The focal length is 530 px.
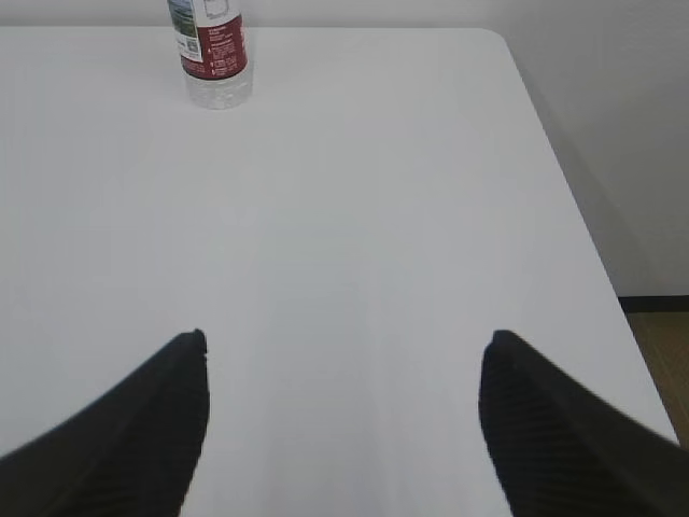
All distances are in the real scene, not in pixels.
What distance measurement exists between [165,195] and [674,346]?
1181 millimetres

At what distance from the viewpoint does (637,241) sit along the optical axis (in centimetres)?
96.8

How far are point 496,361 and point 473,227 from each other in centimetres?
32.8

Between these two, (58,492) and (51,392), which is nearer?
(58,492)

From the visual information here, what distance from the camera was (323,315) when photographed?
37.1 centimetres

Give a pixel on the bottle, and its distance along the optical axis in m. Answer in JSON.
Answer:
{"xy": [212, 60], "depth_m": 0.461}

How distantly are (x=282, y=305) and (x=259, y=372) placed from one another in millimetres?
52

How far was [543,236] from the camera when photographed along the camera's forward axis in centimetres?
42.3

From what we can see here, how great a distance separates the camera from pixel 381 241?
0.414 m

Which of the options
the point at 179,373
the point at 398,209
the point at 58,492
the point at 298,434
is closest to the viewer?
the point at 58,492

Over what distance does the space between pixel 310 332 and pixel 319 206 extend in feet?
0.383

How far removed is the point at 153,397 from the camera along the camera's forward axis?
8.8 cm

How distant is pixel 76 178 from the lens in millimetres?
453

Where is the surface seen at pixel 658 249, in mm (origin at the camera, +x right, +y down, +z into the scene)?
(577, 19, 987)

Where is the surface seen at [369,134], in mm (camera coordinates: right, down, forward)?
(21, -98, 494)

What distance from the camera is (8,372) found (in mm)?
337

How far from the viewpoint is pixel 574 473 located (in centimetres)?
7.9

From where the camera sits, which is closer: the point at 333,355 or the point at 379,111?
the point at 333,355
